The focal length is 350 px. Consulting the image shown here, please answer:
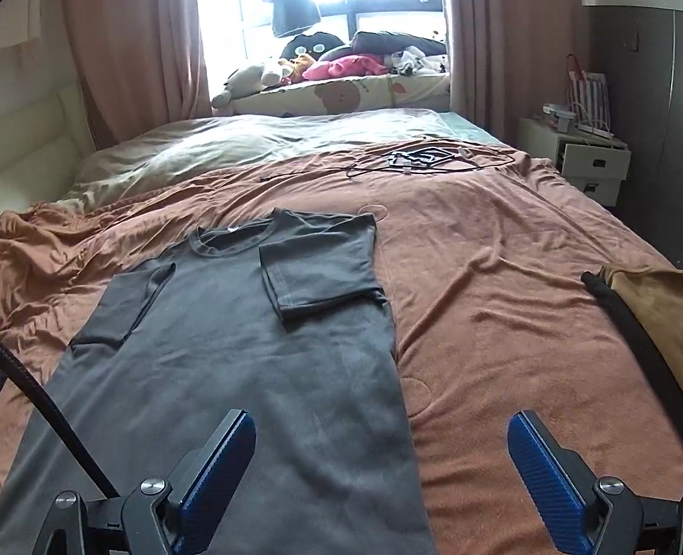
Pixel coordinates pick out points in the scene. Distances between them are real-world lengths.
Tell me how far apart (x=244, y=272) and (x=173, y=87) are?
53.60 inches

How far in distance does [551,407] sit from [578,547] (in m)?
0.279

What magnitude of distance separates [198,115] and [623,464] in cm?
183.3

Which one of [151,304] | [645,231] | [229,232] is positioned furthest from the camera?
[645,231]

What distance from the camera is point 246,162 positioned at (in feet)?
3.491

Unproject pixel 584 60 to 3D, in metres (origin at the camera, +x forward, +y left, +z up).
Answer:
(1.187, -1.097, 1.109)

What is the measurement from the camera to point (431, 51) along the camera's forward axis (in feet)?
5.085

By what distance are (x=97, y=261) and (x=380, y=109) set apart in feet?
4.226

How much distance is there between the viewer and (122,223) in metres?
0.839

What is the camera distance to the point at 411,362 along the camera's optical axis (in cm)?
36.1

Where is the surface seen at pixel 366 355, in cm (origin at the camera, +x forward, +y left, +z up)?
(36.9, -2.6, -8.1)

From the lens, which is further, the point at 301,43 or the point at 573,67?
the point at 301,43

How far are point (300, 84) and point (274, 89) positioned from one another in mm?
129

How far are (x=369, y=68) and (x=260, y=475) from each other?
1.752 metres

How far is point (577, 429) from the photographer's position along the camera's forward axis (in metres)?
0.252

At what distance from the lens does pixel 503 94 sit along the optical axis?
1.352 metres

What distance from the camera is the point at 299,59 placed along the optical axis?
1.761 m

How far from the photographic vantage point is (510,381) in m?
0.314

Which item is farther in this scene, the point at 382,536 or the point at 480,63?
the point at 480,63

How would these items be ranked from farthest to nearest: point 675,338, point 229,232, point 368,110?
1. point 368,110
2. point 229,232
3. point 675,338

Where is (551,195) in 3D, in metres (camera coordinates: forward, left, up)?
(0.670, -0.447, 0.194)

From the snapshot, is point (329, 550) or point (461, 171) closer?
point (329, 550)

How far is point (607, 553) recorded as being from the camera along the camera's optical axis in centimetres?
3.8
